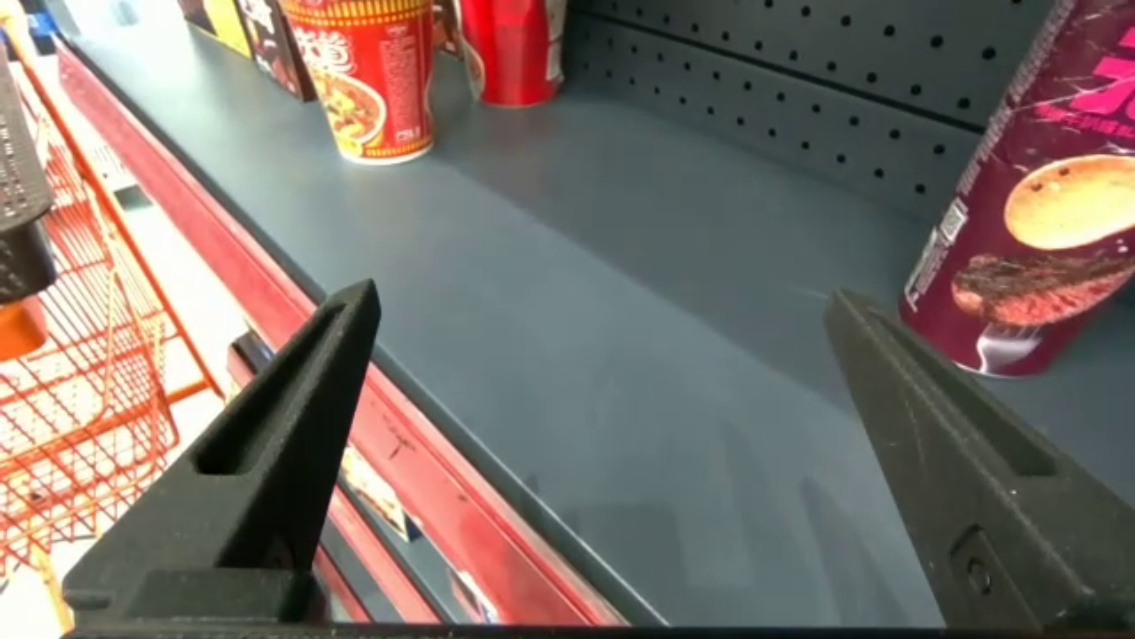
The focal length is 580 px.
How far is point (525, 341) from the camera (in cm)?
27.7
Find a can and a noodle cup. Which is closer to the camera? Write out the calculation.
Can: at (509, 27), depth ≈ 42.5 cm
Noodle cup: at (364, 38), depth ≈ 34.1 cm
Depths: 34.1 < 42.5
Closer to the camera: noodle cup
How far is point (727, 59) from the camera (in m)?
0.40
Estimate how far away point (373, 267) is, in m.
0.31
